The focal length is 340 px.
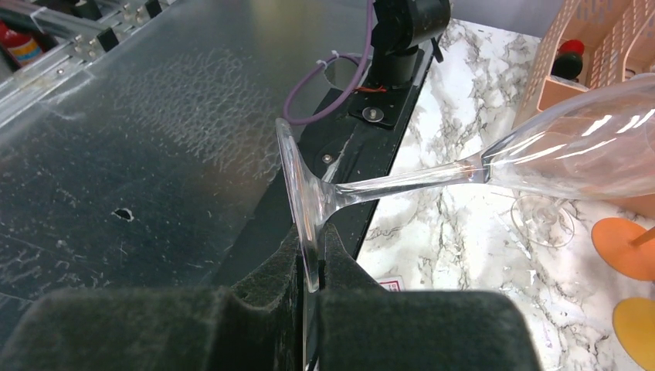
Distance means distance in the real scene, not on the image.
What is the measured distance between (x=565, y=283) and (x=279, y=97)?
421 millimetres

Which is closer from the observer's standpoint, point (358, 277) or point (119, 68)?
point (358, 277)

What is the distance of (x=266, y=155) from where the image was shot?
43.0cm

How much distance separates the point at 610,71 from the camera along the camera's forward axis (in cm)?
44.9

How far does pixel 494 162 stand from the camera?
5.53 inches

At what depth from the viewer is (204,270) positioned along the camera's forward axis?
0.341 meters

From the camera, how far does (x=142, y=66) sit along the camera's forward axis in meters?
0.534

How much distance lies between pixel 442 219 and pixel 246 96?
0.326 m

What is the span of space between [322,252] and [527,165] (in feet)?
0.312

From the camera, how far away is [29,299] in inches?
12.66

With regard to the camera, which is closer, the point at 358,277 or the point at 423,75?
the point at 358,277

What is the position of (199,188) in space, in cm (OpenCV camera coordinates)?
(-15.5, 0.1, 39.9)

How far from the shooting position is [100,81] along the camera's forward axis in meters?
0.512

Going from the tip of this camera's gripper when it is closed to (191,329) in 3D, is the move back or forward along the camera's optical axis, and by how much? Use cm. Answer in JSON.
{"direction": "back", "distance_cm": 11.8}

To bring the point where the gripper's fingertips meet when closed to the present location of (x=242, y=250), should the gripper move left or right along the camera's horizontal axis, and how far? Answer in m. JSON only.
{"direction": "left", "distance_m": 0.086}

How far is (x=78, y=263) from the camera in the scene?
343 mm

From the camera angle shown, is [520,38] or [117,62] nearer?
[117,62]

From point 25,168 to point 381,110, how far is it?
46.5cm

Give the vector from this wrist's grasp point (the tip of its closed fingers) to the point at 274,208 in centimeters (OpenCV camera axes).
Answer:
(-5.8, 0.5, 23.6)

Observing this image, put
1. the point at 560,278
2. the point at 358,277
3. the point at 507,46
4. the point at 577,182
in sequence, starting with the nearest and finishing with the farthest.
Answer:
the point at 358,277
the point at 577,182
the point at 560,278
the point at 507,46

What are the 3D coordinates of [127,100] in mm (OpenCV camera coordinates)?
(-297, -127, 487)

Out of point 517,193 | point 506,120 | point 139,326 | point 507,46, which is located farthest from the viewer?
point 507,46

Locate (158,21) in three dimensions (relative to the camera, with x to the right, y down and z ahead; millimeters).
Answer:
(-316, -308, 614)

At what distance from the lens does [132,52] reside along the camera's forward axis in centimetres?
55.6

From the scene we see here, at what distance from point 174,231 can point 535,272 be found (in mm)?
389

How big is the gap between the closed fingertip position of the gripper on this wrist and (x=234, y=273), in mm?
222

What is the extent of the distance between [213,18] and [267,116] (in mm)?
294
